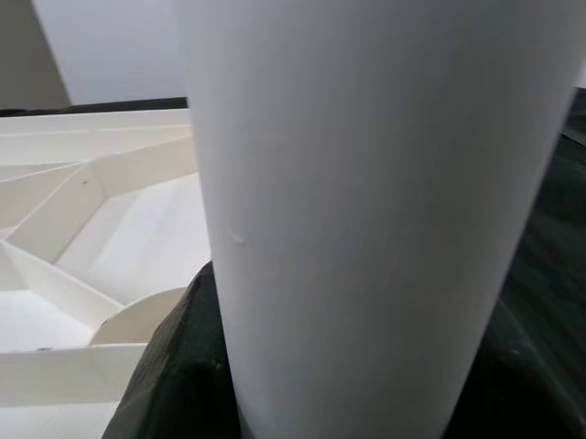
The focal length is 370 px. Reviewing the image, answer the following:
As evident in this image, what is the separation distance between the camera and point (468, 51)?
0.126ft

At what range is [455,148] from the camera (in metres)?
0.04

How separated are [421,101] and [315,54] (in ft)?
0.04

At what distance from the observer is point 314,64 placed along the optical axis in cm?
4.0

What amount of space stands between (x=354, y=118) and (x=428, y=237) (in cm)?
1.9

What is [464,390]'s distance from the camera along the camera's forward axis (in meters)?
0.06

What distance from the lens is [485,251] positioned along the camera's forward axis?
53 millimetres

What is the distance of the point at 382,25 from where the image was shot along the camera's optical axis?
0.123 ft

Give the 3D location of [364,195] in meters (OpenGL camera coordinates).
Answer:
(0.009, 0.002, -0.045)

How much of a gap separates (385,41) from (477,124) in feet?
0.05

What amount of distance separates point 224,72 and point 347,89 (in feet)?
0.05

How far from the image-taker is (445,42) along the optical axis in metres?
0.04

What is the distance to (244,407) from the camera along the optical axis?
0.06 m

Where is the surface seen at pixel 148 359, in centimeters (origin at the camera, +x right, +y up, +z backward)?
(-2.3, -2.4, -6.0)

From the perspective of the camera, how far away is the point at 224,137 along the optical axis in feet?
0.16

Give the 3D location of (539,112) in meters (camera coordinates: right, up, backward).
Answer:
(0.030, 0.012, -0.045)

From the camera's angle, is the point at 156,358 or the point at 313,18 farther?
the point at 156,358
